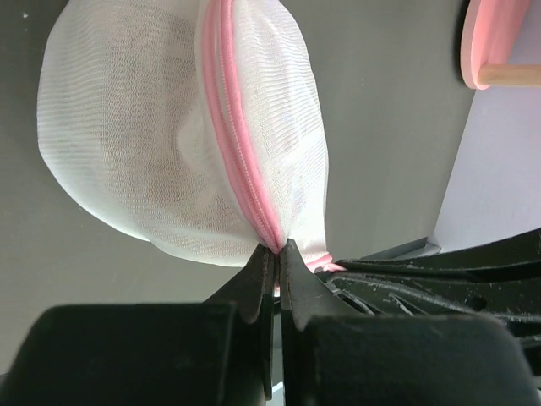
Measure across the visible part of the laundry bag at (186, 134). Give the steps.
Physical span ≈ 14.0 cm
Edge pixels: (38, 134), (324, 134)
Span in pixels = 324 − 38 = 286 px
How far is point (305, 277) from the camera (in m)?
0.098
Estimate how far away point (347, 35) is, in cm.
33.5
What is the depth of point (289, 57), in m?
0.151
